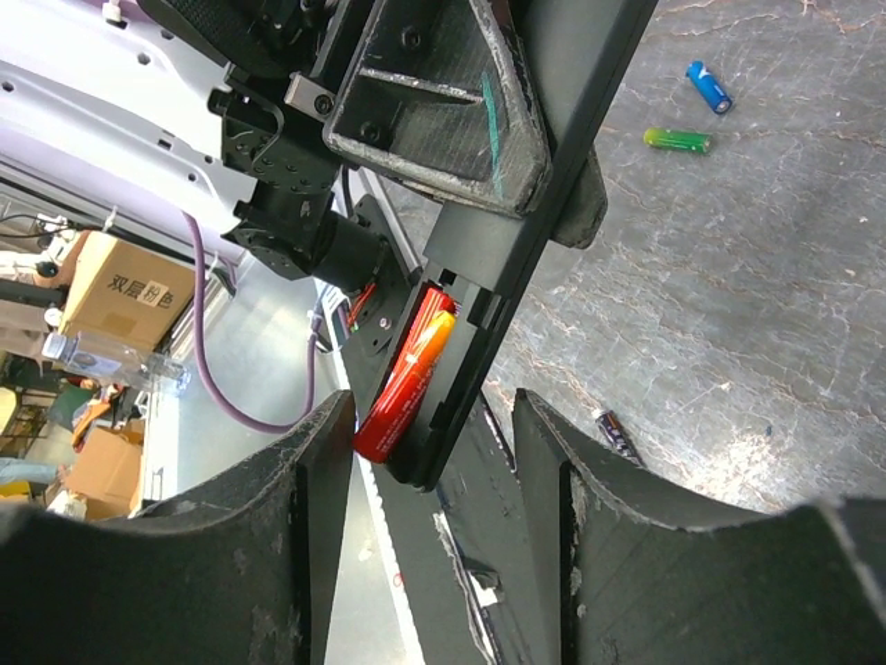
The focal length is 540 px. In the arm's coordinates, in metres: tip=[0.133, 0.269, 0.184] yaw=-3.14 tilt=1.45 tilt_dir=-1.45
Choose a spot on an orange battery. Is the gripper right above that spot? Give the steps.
Orange battery: pixel (392, 414)
Spot straight below the gripper: (432, 399)
Error right in the picture ≈ -0.002 m
Error up in the picture ≈ -0.008 m
Picture right, in the arm's axes = (cos(yaw), sin(yaw)) = (cos(-3.14), sin(-3.14)) = (-1.000, -0.002)
Picture up, in the arm's axes = (-sin(yaw), cos(yaw)) = (0.002, -1.000)
Move = error right · picture right + error up · picture up = -0.002 · (-1.000, -0.002) + (-0.008) · (0.002, -1.000) = (0.002, 0.008) m
Target = tip + move = (0.133, 0.269) + (0.002, 0.008) = (0.135, 0.277) m
Distance to move = √(0.002² + 0.008²) = 0.008 m
Lined up (within 0.02 m)? 0.008 < 0.02, so yes
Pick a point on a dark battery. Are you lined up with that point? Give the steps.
Dark battery: pixel (616, 437)
Spot straight below the gripper: (432, 399)
Error right in the picture ≈ -0.026 m (as if seen from straight overhead; perspective puts the point's pixel right of the landing spot)
Error up in the picture ≈ 0.036 m (as if seen from straight overhead; perspective puts the point's pixel below the landing spot)
Picture right, in the arm's axes = (cos(yaw), sin(yaw)) = (cos(-3.14), sin(-3.14)) = (-1.000, -0.002)
Picture up, in the arm's axes = (-sin(yaw), cos(yaw)) = (0.002, -1.000)
Move = error right · picture right + error up · picture up = -0.026 · (-1.000, -0.002) + 0.036 · (0.002, -1.000) = (0.026, -0.036) m
Target = tip + move = (0.133, 0.269) + (0.026, -0.036) = (0.159, 0.233) m
Distance to move = √(0.026² + (-0.036)²) = 0.044 m
Lined up (within 0.02 m)? 0.044 ≥ 0.02, so no
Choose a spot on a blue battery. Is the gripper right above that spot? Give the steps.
Blue battery: pixel (699, 75)
Spot straight below the gripper: (432, 399)
Error right in the picture ≈ 0.072 m
Error up in the picture ≈ 0.237 m
Picture right, in the arm's axes = (cos(yaw), sin(yaw)) = (cos(-3.14), sin(-3.14)) = (-1.000, -0.002)
Picture up, in the arm's axes = (-sin(yaw), cos(yaw)) = (0.002, -1.000)
Move = error right · picture right + error up · picture up = 0.072 · (-1.000, -0.002) + 0.237 · (0.002, -1.000) = (-0.072, -0.237) m
Target = tip + move = (0.133, 0.269) + (-0.072, -0.237) = (0.061, 0.032) m
Distance to move = √((-0.072)² + (-0.237)²) = 0.248 m
Lined up (within 0.02 m)? 0.248 ≥ 0.02, so no
